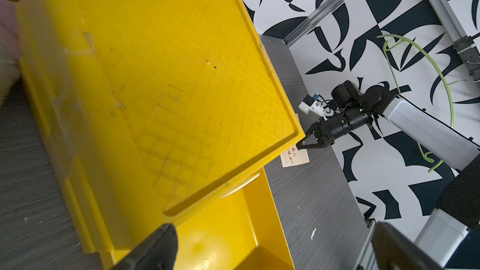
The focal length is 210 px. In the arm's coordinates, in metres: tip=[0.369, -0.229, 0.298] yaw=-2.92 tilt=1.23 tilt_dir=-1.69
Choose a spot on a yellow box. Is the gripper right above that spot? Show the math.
Yellow box: at (164, 110)
Going straight down, the gripper lands at: (207, 247)
Error right in the picture ~ -0.050 m
Error up in the picture ~ 0.074 m
Picture right, in the arm's axes = (cos(yaw), sin(yaw)) = (cos(-2.92), sin(-2.92)) = (-0.976, -0.220)
Picture up, in the arm's axes = (-sin(yaw), cos(yaw)) = (0.220, -0.976)
Move = error right * picture right + error up * picture up = -0.050 * (-0.976, -0.220) + 0.074 * (0.220, -0.976) = (0.065, -0.061) m
Goal = tip + move = (0.369, -0.229) + (0.065, -0.061) = (0.434, -0.290) m
Distance to move = sqrt(0.065**2 + (-0.061)**2) = 0.089 m
Lined up (within 0.02 m)? 0.089 >= 0.02, so no
